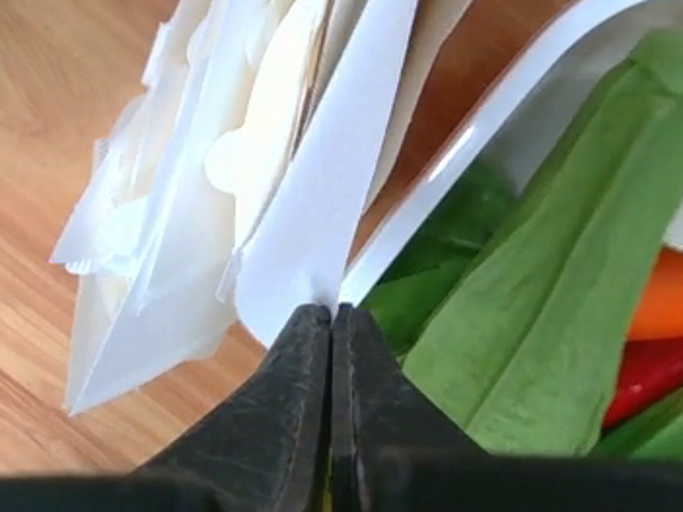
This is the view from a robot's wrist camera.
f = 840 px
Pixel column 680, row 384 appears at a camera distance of 32.0 centimeters.
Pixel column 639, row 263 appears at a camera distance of 24.8 centimeters.
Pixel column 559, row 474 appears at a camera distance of 3.5 centimeters.
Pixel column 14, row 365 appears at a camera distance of 35.7 centimeters.
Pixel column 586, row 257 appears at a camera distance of 24.9 centimeters.
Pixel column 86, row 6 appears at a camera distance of 30.5 centimeters.
